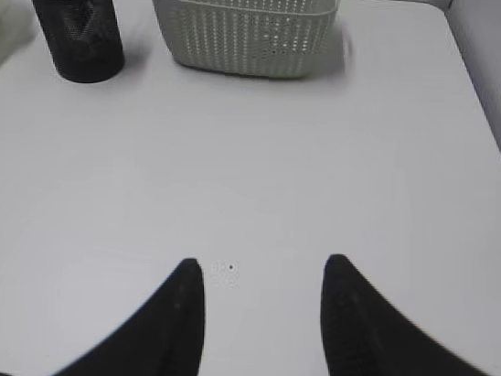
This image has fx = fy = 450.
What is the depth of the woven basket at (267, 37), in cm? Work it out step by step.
Actual size ≈ 17.3 cm
Edge pixels: (164, 37), (326, 37)
Size in the image = 326 - 164 = 162 px
Depth = focal length * actual size / size in the image = 450 * 17.3 / 162 = 48.1 cm
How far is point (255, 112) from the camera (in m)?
0.48
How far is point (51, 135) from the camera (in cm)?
43.3
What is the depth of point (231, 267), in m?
0.36
